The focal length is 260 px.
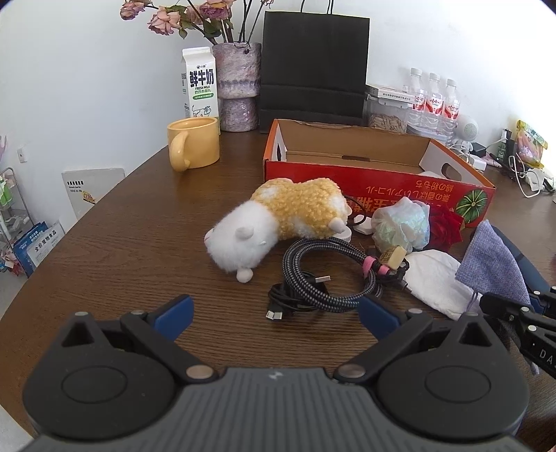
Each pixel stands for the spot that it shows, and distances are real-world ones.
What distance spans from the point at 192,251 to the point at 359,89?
0.530 meters

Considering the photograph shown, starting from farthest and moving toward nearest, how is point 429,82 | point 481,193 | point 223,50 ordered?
1. point 429,82
2. point 223,50
3. point 481,193

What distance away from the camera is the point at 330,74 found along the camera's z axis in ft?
1.707

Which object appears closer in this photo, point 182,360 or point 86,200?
point 182,360

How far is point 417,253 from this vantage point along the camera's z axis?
0.786ft

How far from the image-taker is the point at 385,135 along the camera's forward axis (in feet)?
1.478

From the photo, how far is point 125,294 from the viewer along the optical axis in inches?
8.20

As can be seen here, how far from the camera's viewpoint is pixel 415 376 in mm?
50

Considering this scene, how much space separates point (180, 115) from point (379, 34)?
2.107 feet

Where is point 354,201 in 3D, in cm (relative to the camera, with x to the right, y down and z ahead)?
(9.1, -3.6, 29.3)

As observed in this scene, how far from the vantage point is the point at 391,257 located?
215 millimetres

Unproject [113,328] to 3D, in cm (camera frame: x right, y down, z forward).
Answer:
(-6.0, 3.5, 7.7)

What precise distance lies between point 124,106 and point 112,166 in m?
0.257

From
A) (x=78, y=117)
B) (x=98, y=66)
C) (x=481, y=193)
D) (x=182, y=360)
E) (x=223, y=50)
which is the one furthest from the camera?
(x=78, y=117)

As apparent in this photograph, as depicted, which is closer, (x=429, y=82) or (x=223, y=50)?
(x=223, y=50)

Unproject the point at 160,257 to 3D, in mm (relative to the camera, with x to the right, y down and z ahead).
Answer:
(-121, 26, 251)

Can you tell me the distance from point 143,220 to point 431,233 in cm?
34.7

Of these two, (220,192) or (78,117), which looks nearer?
(220,192)

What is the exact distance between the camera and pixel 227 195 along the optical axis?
356 mm

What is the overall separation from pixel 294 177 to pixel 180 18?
0.511 metres

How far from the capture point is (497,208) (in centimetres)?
37.0

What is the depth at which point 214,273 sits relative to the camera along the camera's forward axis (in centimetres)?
23.6

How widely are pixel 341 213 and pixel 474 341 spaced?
0.533 feet
